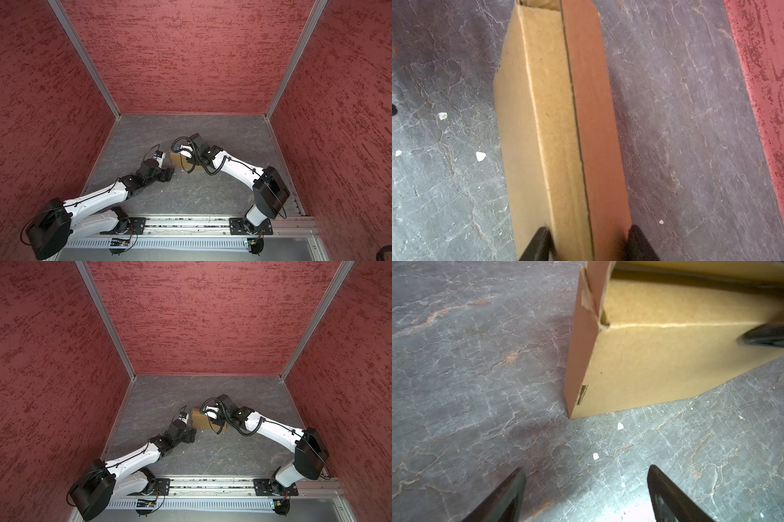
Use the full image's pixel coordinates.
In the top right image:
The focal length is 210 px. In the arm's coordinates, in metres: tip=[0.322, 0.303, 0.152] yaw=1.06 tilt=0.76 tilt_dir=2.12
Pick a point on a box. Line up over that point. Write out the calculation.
Box: at (558, 100)
Going straight down, the gripper lands at: (582, 239)
Offset right in the image ≈ -0.018 m
Offset up in the image ≈ 0.054 m
Image right, in the arm's axes = (cos(yaw), sin(yaw)) = (cos(1.06), sin(1.06)) = (0.489, 0.872)
Image up, in the arm's axes = (-sin(yaw), cos(yaw)) = (-0.872, 0.489)
Move = offset right * image right + offset up * image up = -0.018 * (0.489, 0.872) + 0.054 * (-0.872, 0.489) = (-0.056, 0.011) m
New position = tip + move = (0.322, 0.303) + (-0.056, 0.011) = (0.266, 0.314) m
Length of the move = sqrt((-0.056)^2 + 0.011^2) = 0.057 m
Lined up to begin with (within 0.02 m)? 0.057 >= 0.02, so no
